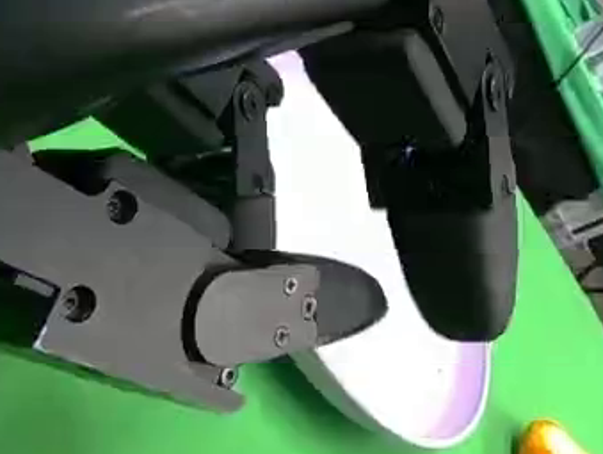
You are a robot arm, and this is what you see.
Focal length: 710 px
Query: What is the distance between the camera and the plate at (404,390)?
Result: 323 millimetres
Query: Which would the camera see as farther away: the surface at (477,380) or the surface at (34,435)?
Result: the surface at (477,380)
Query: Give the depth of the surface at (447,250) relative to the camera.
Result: 141 millimetres
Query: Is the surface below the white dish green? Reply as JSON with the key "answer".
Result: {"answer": "yes"}
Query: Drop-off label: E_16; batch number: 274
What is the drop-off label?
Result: The drop-off label is E_16.
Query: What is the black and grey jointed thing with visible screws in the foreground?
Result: It is a robotic gripper or hand with jointed fingers.
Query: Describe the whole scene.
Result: A dark robotic hand with jointed fingers reaches over a shiny white dish. The dish rests on a bright green surface, and part of an orange-yellow object shows at the bottom right edge.
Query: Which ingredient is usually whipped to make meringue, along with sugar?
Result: Egg whites
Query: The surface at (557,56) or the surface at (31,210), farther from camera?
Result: the surface at (557,56)
